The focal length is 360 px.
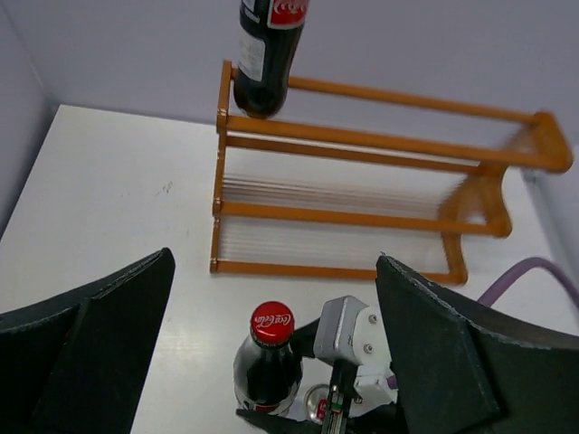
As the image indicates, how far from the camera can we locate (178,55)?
636mm

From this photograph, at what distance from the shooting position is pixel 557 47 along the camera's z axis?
61.8 centimetres

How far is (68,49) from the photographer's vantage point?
624 mm

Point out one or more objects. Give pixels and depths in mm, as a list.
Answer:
- red cap [270,325]: 212 mm

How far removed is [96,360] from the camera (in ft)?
0.302

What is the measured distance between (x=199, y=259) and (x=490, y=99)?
0.664 m

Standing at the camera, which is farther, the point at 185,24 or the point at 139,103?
the point at 139,103

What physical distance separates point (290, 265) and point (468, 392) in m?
0.570

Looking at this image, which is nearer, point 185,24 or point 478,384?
point 478,384

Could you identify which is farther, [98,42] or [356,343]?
[98,42]

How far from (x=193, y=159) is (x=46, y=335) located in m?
0.689

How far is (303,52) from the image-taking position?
0.631m

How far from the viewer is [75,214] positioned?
0.628 metres

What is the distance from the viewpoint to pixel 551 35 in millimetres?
599

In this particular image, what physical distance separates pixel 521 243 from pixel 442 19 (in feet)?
1.718

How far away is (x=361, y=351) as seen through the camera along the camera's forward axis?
209mm

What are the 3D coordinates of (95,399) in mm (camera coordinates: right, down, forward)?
(-51, 47, 92)

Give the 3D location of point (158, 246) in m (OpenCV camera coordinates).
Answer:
(-0.231, 0.049, 0.632)
